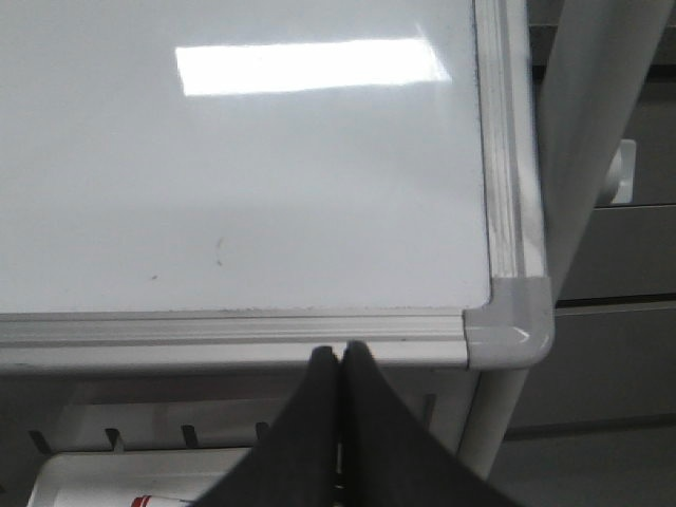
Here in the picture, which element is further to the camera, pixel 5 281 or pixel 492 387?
pixel 492 387

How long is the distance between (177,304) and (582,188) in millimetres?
147

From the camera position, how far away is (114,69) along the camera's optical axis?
19.7cm

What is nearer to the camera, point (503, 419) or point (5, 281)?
point (5, 281)

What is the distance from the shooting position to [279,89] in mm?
199

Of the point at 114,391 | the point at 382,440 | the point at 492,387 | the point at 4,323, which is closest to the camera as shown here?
the point at 382,440

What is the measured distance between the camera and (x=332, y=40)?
0.667ft

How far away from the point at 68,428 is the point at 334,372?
264mm

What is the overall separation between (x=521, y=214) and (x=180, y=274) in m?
0.125

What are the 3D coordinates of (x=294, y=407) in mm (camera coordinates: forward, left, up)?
(86, 8, -27)

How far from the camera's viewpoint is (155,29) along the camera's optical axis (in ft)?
0.659

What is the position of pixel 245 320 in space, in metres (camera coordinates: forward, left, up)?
(0.179, 0.033, -0.027)

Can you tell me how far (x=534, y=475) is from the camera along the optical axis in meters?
1.138

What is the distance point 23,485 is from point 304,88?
30.5 cm

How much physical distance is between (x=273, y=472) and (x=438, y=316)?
0.122 m

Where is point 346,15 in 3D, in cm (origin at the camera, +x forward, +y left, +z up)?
(20.5, -0.2, 9.0)

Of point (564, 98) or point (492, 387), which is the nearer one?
point (564, 98)

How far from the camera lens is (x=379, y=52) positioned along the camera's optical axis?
0.667 feet

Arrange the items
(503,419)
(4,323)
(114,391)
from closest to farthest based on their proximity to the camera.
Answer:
(4,323) < (114,391) < (503,419)

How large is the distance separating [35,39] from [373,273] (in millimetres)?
155

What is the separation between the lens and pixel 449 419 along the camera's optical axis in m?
0.260

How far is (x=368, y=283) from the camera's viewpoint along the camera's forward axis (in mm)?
185

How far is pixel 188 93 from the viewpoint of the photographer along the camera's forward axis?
0.645ft
